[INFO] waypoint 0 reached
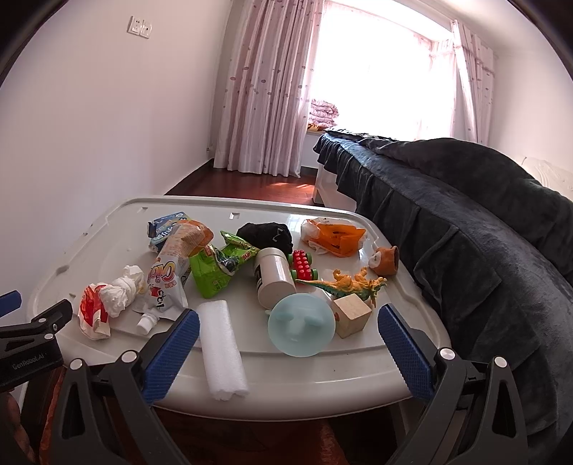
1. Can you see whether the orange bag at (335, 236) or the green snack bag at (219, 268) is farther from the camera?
The orange bag
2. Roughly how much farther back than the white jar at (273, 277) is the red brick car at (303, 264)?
Roughly 2.9 inches
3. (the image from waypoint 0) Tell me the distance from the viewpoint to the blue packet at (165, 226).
Roughly 12.3 inches
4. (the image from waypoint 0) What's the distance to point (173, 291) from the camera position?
Roughly 8.8 inches
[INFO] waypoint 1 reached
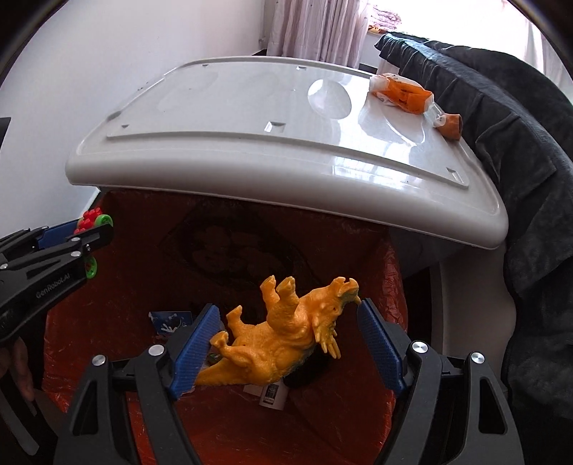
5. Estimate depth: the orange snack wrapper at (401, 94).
Roughly 11.6 inches
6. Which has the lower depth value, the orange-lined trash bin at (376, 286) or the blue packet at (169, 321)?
The orange-lined trash bin
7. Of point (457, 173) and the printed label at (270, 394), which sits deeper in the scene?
The printed label at (270, 394)
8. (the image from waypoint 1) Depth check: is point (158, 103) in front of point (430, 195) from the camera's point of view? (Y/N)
N
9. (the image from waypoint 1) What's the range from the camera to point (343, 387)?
Roughly 7.7 inches
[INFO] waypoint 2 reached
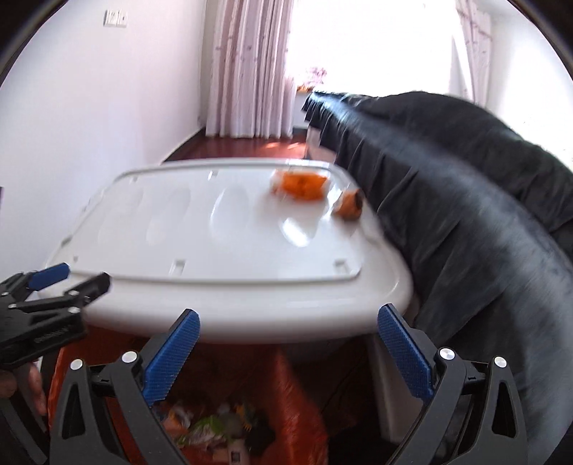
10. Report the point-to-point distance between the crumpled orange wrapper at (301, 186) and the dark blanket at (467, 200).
Roughly 11.4 inches
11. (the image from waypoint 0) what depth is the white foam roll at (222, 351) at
Roughly 6.9 inches
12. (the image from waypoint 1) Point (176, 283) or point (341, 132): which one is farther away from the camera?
Point (176, 283)
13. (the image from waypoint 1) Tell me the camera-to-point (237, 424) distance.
Roughly 10.0 inches
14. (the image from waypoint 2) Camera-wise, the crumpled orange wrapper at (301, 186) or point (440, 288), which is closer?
Point (440, 288)
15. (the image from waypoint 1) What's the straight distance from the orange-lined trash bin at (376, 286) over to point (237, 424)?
Roughly 12.5 inches
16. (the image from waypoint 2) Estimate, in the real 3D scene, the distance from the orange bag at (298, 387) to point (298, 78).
Roughly 86.2 inches
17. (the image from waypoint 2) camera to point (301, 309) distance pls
Roughly 9.3 inches
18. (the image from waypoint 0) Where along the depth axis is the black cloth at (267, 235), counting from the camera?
Roughly 13.6 inches
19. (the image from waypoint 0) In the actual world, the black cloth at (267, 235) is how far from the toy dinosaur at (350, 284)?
Roughly 5.9 inches
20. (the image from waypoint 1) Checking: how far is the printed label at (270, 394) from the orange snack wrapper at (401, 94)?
Roughly 22.8 inches
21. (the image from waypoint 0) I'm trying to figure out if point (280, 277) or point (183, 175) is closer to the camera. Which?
Point (280, 277)
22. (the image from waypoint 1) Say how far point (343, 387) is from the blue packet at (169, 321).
Roughly 12.5 inches
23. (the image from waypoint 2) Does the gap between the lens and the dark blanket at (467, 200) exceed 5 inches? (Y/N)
Y
